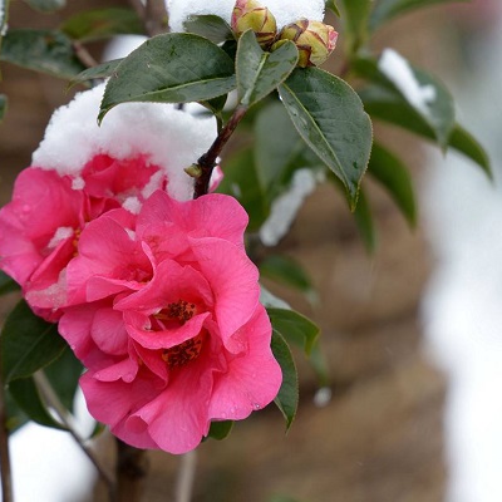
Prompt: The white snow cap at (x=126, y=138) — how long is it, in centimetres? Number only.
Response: 6.4

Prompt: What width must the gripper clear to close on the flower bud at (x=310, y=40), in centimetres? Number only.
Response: 1.7

